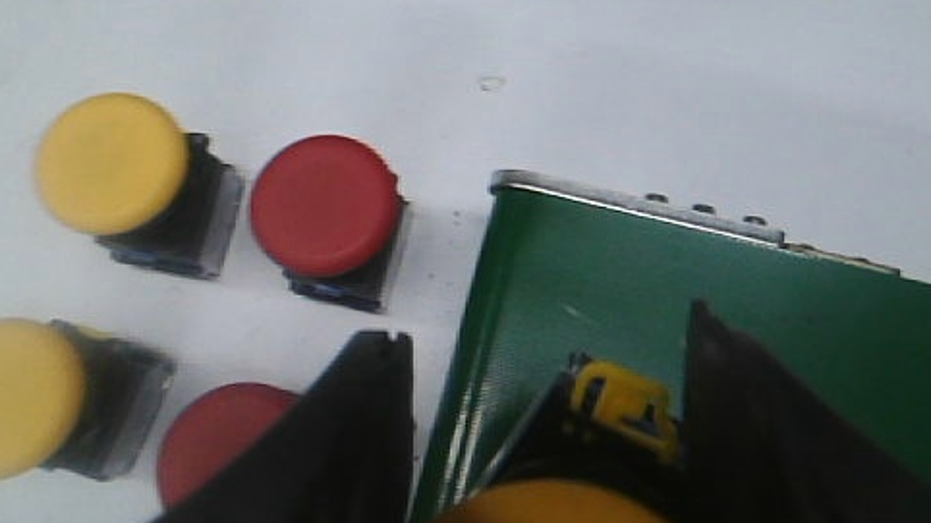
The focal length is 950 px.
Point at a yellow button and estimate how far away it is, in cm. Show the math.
Pixel: (112, 153)
Edges: (57, 217), (163, 111)
Size in the image = sqrt((163 - 57)^2 + (217 - 111)^2) = 150 px
Actual size ≈ 3.8 cm
Depth = focal length * actual size / size in the image = 950 * 3.8 / 150 = 24.1 cm
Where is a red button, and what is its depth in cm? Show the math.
Pixel: (323, 205)
Edges: (273, 257), (376, 154)
Size in the image = sqrt((376 - 273)^2 + (257 - 154)^2) = 146 px
Actual size ≈ 3.7 cm
Depth = focal length * actual size / size in the image = 950 * 3.7 / 146 = 24.1 cm
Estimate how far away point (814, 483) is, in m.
0.077
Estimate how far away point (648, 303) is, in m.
0.251
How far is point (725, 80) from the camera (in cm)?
34.3
